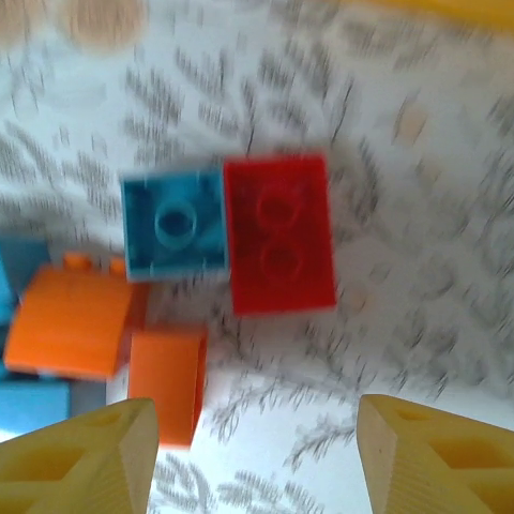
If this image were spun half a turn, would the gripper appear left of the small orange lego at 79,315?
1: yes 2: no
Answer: 1
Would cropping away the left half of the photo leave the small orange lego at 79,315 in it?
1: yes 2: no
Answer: 2
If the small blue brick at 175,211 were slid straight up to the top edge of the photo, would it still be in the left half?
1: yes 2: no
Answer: 1
